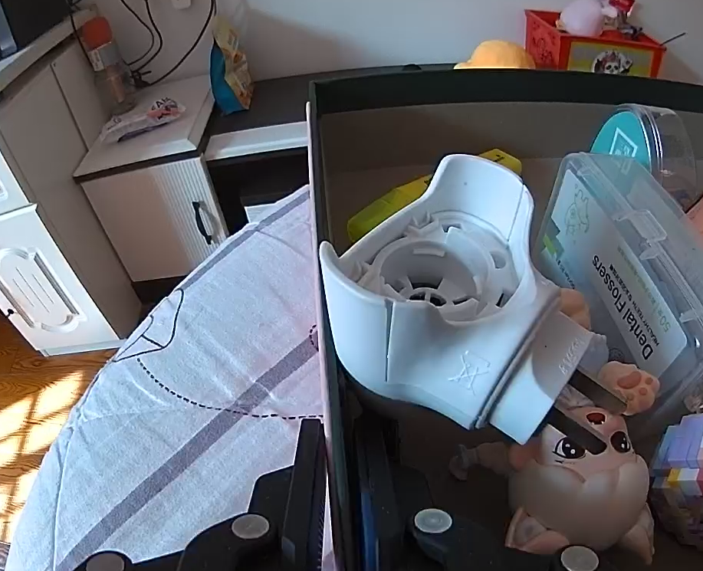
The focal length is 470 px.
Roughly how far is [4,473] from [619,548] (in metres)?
1.241

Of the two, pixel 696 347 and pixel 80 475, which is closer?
pixel 696 347

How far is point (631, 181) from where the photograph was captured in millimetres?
134

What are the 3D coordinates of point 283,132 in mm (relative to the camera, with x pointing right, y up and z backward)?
(-137, 315, -927)

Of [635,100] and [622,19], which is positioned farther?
[622,19]

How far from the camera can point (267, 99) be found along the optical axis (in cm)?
105.0

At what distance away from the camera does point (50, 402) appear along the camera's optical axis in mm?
987

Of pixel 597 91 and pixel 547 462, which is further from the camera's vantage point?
pixel 597 91

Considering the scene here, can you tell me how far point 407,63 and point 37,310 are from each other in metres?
1.111

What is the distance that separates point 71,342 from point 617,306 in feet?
3.968

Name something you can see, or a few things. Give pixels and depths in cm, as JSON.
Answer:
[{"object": "striped bedsheet", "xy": [192, 359], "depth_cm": 17.3}, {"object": "pink box", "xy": [333, 420], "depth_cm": 9.5}]

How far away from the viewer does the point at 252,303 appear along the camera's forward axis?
0.627 feet

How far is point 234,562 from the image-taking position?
0.203ft

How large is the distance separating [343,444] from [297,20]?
1.178 m

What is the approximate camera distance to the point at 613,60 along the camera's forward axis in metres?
0.925

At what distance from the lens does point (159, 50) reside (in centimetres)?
102.5

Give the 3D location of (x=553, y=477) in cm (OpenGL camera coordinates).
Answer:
(4.9, -4.6, -10.0)

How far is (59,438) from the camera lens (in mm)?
154
